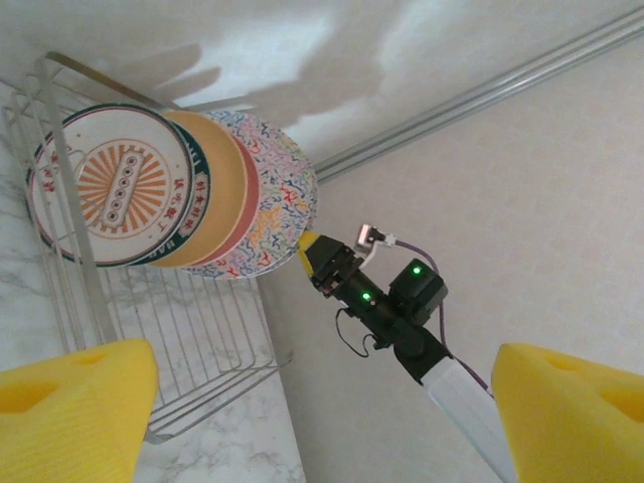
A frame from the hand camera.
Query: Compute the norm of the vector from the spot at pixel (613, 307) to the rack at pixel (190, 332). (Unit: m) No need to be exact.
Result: Around 0.68 metres, point to point.
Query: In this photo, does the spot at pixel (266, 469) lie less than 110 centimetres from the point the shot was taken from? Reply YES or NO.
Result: YES
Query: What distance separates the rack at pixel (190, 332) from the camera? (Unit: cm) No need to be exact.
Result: Somewhere near 59 centimetres.
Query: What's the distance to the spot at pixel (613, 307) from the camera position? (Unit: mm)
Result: Roughly 638 millimetres from the viewpoint.
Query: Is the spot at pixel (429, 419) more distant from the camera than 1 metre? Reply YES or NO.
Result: NO
